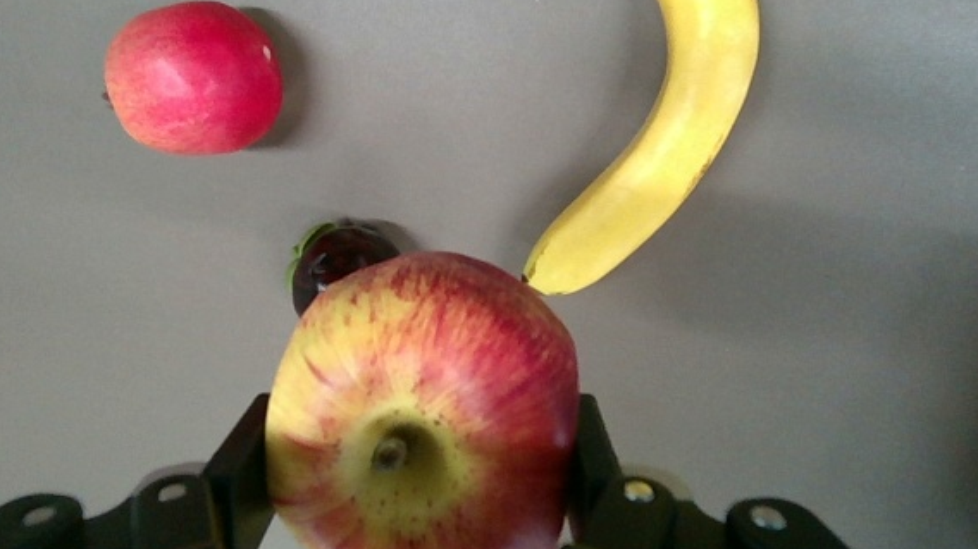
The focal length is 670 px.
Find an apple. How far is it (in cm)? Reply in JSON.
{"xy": [422, 422], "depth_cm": 12.6}
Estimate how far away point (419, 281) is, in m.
0.14
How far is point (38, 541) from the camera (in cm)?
9.8
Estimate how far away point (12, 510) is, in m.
0.10
